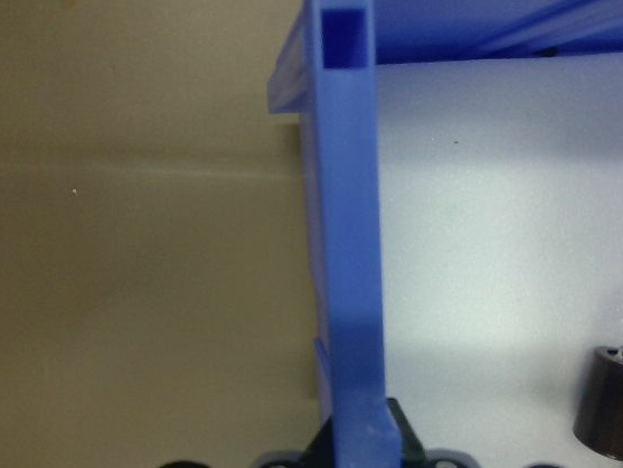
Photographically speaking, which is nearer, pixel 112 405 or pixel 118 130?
pixel 118 130

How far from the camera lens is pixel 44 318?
27.5 centimetres

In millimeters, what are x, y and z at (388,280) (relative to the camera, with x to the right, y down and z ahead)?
(39, 23, 258)

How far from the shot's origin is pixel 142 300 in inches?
10.83

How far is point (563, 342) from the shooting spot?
0.263m

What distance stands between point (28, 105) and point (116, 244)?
7.8 centimetres

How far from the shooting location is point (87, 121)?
10.06 inches

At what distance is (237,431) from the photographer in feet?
0.947

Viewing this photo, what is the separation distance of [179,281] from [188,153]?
6.7 centimetres

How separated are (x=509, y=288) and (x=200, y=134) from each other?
0.564ft

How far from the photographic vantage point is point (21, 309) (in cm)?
27.4

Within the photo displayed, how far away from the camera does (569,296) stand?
0.259m

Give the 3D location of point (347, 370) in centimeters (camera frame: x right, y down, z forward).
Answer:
(0.8, 2.9, 11.0)

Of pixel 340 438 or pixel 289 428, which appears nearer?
pixel 340 438

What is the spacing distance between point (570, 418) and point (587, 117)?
0.156 meters

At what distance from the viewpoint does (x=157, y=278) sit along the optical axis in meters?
0.272

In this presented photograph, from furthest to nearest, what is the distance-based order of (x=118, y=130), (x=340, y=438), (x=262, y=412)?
(x=262, y=412) > (x=118, y=130) > (x=340, y=438)

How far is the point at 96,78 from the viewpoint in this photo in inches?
9.92

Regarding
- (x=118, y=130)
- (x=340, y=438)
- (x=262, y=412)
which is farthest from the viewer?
(x=262, y=412)

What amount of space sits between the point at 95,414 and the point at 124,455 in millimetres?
29

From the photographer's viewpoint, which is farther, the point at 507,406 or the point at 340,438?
the point at 507,406

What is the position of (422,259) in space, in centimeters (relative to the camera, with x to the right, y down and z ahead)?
(5.5, 1.3, 25.6)
